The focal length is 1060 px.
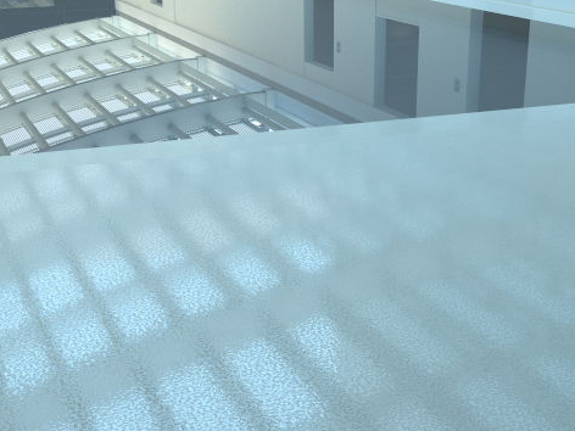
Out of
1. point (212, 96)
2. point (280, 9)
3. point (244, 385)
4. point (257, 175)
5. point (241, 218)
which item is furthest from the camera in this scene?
point (280, 9)

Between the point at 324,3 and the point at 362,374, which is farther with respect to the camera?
the point at 324,3

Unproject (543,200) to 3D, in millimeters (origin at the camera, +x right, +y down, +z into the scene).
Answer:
(1201, -66, 5030)

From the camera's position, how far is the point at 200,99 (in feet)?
25.8

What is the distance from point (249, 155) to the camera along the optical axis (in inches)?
235

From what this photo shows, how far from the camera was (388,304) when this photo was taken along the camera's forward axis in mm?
3761

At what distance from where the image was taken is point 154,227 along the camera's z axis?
470 centimetres

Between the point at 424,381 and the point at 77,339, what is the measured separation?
117 cm

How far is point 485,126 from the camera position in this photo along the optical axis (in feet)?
21.7

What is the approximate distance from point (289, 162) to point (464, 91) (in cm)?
262

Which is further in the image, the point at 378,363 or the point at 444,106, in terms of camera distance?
the point at 444,106

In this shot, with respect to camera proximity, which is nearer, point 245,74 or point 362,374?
point 362,374

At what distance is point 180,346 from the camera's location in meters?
3.43

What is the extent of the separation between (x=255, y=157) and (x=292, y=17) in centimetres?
707

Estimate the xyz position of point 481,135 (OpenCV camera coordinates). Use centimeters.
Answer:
(114, -46, 637)

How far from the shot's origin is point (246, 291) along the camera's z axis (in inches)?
154

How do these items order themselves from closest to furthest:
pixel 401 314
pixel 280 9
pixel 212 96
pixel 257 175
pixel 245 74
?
1. pixel 401 314
2. pixel 257 175
3. pixel 212 96
4. pixel 245 74
5. pixel 280 9

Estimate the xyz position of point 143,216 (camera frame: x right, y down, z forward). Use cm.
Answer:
(-66, 1, 487)

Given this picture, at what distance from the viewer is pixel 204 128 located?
22.6 ft

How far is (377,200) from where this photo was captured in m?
5.07

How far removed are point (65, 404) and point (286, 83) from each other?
223 inches

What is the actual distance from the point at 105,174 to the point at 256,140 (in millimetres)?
1175

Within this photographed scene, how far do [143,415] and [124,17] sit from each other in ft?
34.5
